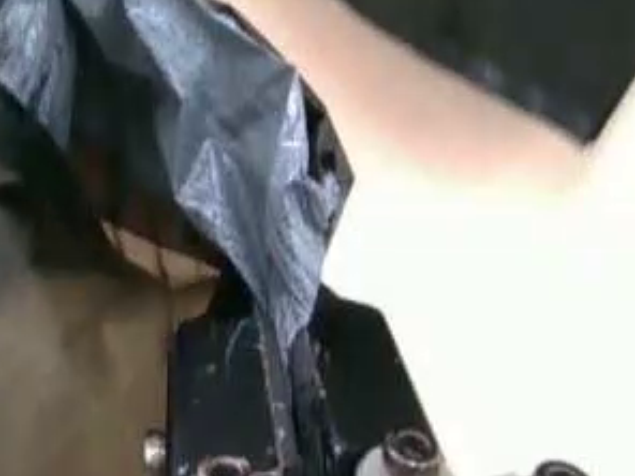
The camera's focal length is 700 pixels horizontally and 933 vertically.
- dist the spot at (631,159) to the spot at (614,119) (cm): 1.7
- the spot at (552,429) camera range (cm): 44.7
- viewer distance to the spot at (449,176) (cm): 42.6
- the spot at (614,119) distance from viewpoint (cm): 37.1
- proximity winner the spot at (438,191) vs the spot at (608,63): spot at (608,63)
